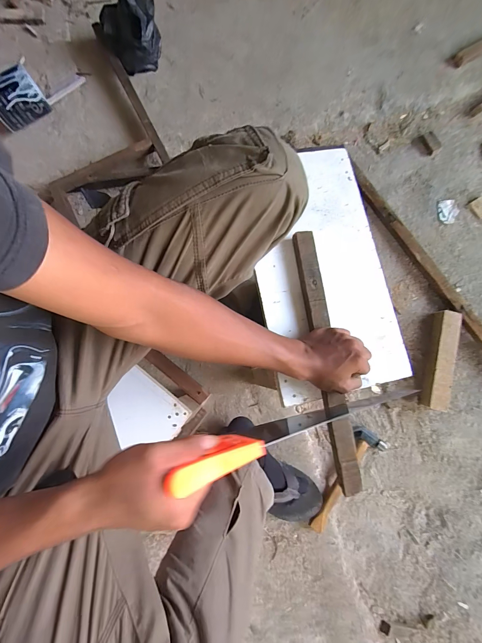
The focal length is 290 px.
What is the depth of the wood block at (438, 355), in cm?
69.1
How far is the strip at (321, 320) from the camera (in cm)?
44.5
